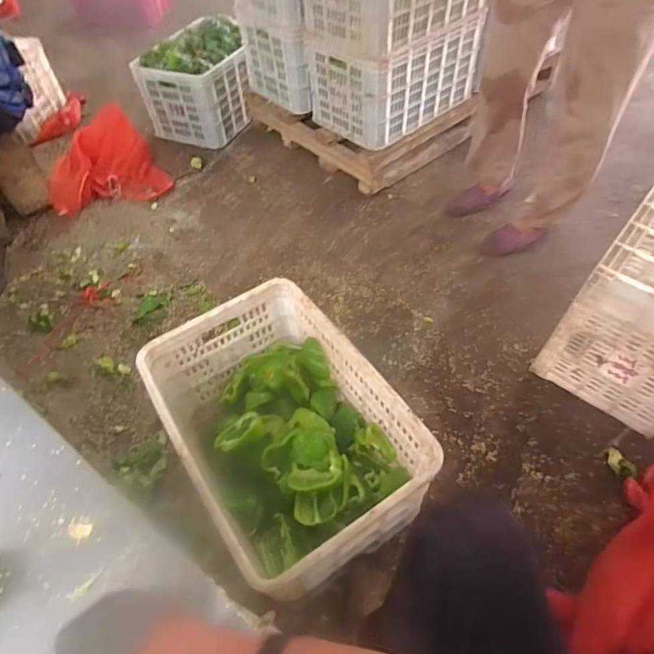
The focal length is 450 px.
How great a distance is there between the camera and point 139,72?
1.631 meters

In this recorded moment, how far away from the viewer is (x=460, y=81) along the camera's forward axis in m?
1.490

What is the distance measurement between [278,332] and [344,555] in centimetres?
50.7

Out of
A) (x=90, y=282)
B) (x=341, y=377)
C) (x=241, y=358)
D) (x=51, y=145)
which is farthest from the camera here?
(x=51, y=145)

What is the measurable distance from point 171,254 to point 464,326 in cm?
91.1

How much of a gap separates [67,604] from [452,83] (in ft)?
5.351

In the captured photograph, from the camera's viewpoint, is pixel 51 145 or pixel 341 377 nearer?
pixel 341 377

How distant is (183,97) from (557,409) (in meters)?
1.604

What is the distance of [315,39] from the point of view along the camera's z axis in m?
1.371

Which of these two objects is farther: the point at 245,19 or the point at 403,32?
the point at 245,19

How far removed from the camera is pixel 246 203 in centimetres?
154.5

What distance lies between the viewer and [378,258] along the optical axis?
1.354 m

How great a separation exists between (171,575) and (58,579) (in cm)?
14.3

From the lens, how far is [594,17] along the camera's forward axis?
883 mm

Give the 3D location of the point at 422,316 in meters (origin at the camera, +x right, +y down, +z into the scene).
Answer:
(0.259, -0.028, 1.215)

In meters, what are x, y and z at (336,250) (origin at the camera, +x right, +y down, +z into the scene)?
(0.028, -0.237, 1.387)

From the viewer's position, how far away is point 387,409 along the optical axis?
32.11 inches

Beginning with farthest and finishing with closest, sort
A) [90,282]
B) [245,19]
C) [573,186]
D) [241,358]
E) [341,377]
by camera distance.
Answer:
[245,19]
[90,282]
[573,186]
[241,358]
[341,377]

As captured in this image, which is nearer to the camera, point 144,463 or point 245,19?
point 144,463

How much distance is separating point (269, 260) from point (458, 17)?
0.908 meters

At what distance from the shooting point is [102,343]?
1.230 meters

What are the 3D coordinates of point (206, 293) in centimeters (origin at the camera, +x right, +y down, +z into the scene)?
(-35.2, -9.8, 130.4)

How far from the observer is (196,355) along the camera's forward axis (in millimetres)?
962
